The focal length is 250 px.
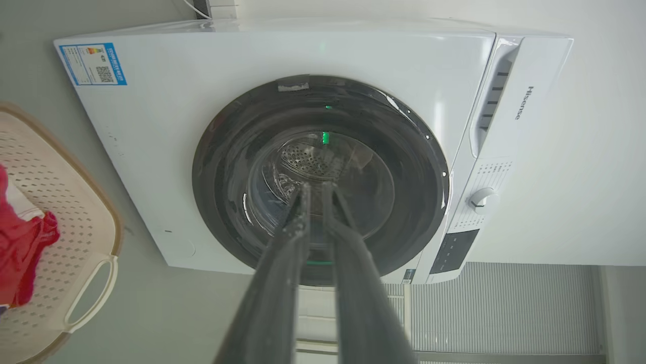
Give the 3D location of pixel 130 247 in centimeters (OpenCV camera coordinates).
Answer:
(-48.8, 18.8, 61.8)

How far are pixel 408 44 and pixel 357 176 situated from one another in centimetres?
25.9

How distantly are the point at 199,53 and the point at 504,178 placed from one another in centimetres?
61.5

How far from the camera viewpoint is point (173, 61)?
0.396m

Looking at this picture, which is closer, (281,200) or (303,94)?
(303,94)

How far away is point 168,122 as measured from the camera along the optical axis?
459 millimetres

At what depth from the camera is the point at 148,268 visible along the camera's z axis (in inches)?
26.78

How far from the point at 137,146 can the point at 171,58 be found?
8.44 inches

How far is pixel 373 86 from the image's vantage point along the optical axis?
37.6 cm

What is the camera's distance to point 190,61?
39.3cm

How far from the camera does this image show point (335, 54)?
36.4cm

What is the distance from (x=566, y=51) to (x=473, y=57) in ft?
0.492

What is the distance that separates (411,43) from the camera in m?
0.349

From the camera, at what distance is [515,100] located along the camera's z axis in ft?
1.315

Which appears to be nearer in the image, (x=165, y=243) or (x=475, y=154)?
(x=475, y=154)

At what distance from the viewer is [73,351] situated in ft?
1.520

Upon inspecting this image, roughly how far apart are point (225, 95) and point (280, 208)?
0.279m

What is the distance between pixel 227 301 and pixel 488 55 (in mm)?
1322

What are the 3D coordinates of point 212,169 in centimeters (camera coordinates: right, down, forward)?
(-20.4, -0.9, 46.2)

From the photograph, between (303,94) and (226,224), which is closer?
(303,94)

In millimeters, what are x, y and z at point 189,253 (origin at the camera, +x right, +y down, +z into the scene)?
(-369, 221, 686)
